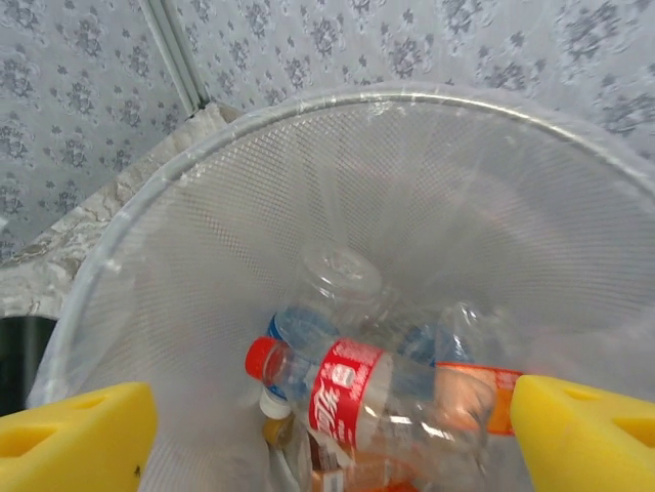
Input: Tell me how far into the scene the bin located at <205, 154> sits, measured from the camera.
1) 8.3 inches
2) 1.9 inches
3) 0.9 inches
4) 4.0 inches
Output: 1)
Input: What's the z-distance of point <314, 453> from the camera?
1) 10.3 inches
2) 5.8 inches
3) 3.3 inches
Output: 1)
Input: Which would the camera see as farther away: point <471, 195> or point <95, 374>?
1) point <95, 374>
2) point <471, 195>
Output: 2)
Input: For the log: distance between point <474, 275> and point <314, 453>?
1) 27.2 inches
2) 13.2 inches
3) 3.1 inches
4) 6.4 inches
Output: 4)
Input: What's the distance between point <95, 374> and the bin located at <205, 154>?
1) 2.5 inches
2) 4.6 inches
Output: 2)
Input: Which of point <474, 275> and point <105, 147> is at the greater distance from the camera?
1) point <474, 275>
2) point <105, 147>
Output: 2)
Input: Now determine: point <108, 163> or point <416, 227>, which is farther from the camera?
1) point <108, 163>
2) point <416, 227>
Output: 1)
